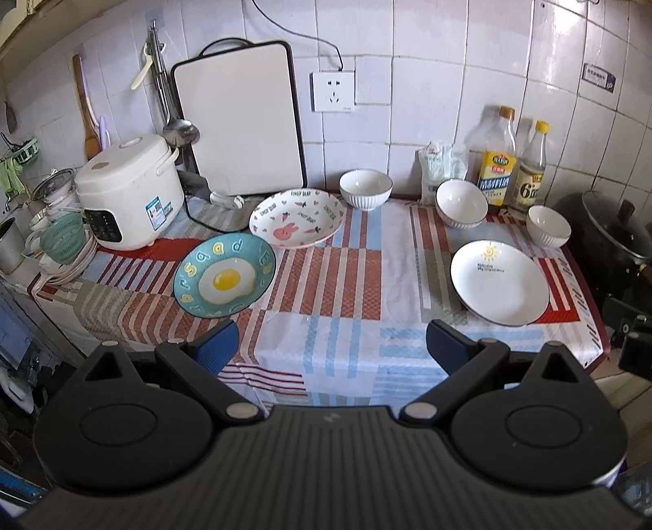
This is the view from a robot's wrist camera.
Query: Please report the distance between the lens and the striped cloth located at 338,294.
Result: about 50.7 cm
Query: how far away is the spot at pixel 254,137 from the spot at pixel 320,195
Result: about 20.0 cm
